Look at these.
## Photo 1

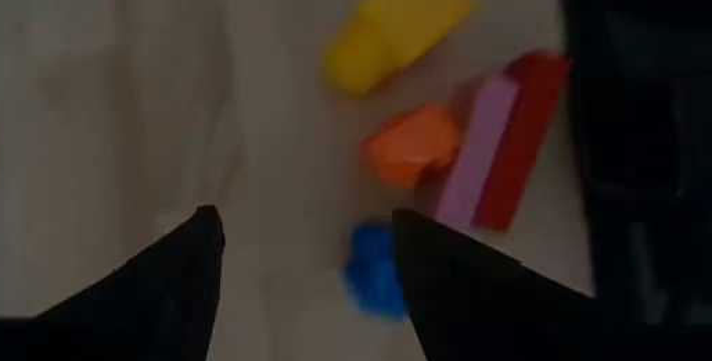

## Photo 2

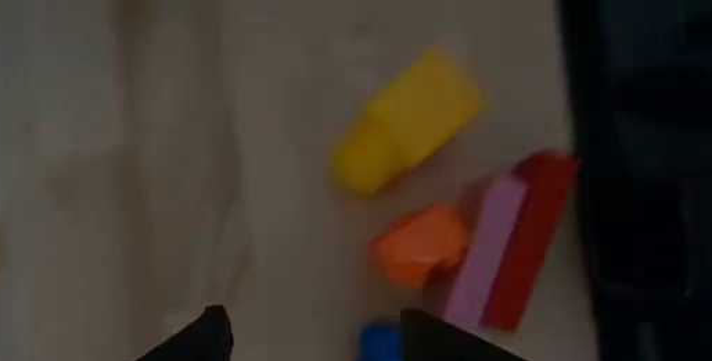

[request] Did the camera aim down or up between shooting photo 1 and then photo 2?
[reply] Up.
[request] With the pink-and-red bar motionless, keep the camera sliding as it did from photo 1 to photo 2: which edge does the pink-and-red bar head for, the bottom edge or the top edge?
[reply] The bottom edge.
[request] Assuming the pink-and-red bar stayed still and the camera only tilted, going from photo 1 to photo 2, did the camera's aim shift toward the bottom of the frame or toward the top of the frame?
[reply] Toward the top of the frame.
